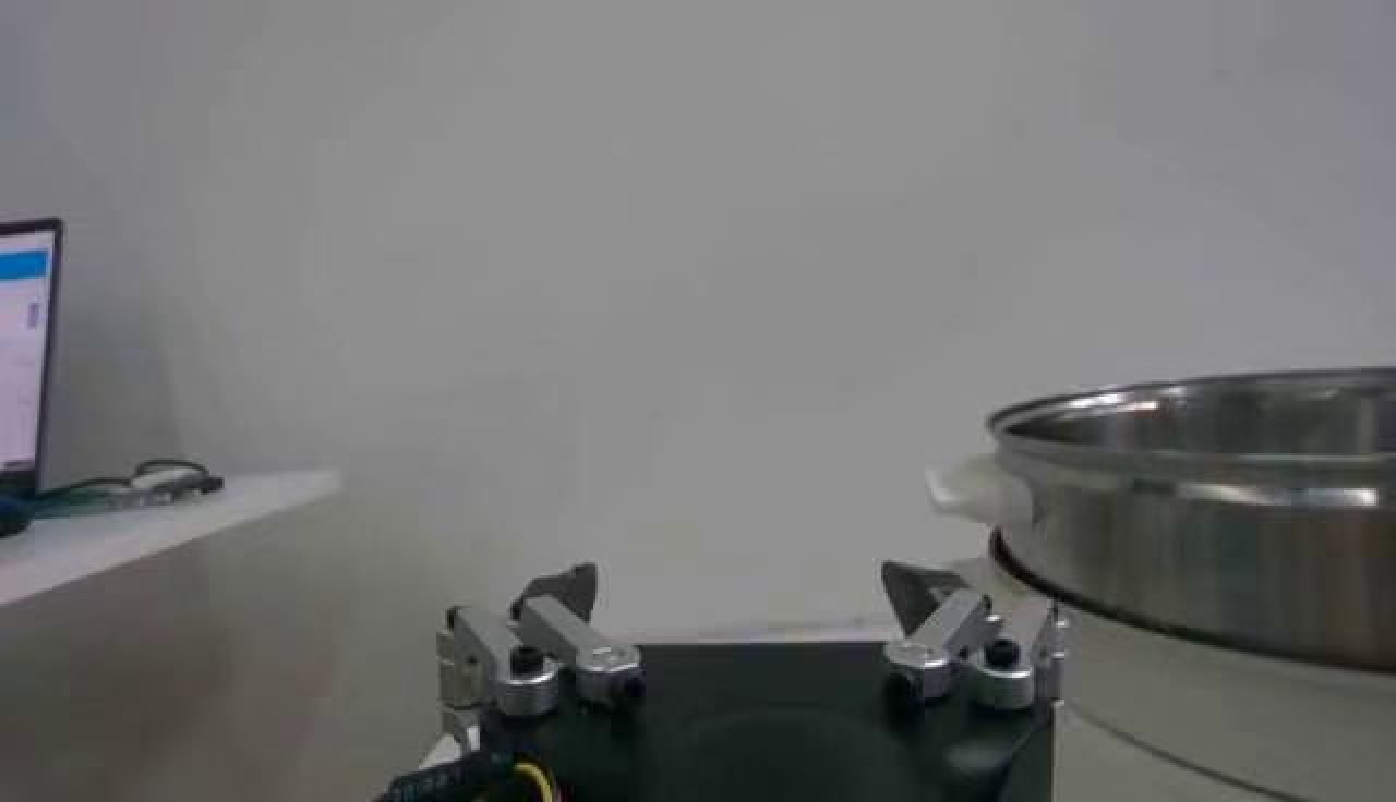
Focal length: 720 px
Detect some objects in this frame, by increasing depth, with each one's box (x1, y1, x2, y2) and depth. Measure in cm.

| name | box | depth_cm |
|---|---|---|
| stainless steel pot | [927, 368, 1396, 671] | 24.4 |
| white electric cooker | [927, 370, 1396, 802] | 25.3 |
| laptop | [0, 218, 63, 497] | 62.5 |

